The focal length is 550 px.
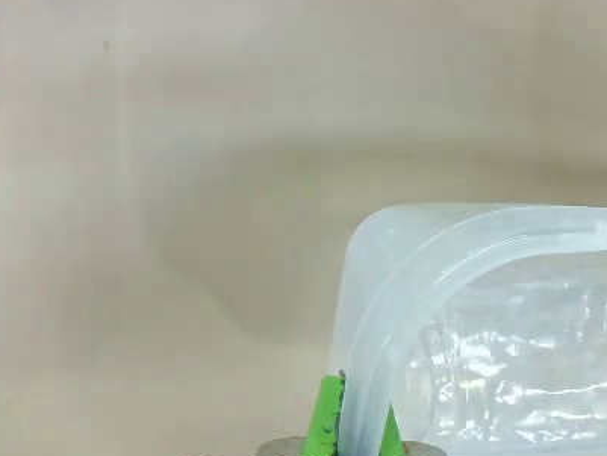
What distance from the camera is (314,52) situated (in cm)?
27.8

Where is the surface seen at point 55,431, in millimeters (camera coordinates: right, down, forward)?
(-156, 123, 301)

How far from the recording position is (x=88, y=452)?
1.009 ft

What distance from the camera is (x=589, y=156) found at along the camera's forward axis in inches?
12.54

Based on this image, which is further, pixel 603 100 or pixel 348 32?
pixel 603 100

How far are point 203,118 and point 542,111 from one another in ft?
0.649

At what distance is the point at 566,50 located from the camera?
300 mm

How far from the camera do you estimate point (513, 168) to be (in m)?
0.312

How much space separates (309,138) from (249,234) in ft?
0.198

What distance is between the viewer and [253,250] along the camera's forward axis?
0.297 meters

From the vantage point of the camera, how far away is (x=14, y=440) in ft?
0.975

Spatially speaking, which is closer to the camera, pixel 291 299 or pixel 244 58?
pixel 244 58

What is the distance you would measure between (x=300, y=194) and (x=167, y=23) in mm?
115

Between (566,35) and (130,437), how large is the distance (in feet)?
1.198

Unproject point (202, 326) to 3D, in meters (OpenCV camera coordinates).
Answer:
(-0.057, 0.055, 0.302)

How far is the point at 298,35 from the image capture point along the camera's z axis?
275 mm

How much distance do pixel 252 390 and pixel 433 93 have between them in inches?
7.92

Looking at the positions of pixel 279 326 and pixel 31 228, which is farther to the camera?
pixel 279 326

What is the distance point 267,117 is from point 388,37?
0.257ft

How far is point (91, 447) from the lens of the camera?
0.307 m

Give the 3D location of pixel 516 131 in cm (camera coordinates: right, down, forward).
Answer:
(12.6, -5.9, 30.7)
